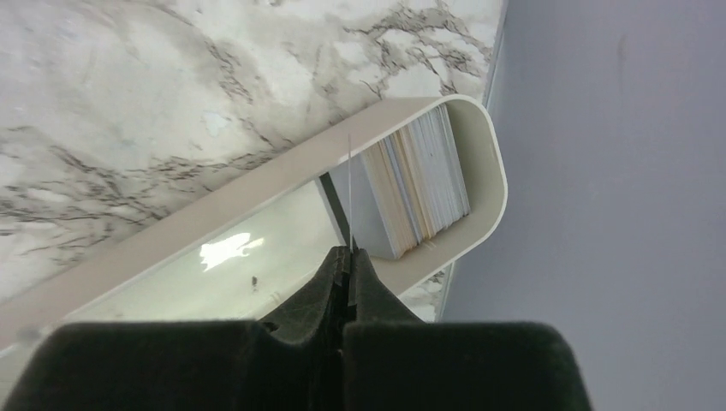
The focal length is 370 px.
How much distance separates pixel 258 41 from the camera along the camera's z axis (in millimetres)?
232

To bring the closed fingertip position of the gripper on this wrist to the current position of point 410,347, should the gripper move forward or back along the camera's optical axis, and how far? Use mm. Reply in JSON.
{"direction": "back", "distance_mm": 117}

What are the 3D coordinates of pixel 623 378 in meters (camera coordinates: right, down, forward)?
(0.174, 0.115, 0.247)

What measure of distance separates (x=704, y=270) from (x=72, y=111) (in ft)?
1.202

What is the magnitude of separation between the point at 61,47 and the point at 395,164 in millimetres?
192

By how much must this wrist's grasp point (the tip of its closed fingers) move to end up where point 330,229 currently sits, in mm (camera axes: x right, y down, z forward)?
(-22, -2, 137)

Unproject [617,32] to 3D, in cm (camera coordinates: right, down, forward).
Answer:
(18.0, -12.5, 26.2)

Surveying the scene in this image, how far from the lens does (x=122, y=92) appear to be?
0.209m

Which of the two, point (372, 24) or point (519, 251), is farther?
point (519, 251)

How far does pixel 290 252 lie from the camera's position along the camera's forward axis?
0.277 m

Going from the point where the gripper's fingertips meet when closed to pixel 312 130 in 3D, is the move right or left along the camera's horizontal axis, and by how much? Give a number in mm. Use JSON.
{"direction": "left", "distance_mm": 32}

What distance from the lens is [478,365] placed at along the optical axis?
0.031 m

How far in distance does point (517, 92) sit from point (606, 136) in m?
0.089

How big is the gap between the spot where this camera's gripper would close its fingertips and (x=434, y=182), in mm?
119

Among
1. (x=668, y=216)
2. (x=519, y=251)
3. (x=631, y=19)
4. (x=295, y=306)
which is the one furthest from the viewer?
(x=519, y=251)

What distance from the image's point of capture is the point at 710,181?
0.211m

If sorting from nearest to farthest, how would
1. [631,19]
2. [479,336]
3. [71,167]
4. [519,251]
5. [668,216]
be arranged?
[479,336]
[71,167]
[668,216]
[631,19]
[519,251]

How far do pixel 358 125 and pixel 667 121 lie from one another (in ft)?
0.645

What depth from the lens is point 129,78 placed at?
0.683ft

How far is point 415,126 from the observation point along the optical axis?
230 millimetres

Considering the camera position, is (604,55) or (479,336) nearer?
(479,336)

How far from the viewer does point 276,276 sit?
0.277 metres

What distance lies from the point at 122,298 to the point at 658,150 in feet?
1.173

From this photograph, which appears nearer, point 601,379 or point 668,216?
point 668,216

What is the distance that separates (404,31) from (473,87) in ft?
0.259

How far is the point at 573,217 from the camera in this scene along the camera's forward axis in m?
0.288

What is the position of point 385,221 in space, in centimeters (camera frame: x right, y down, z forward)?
(1.4, 0.9, 24.7)
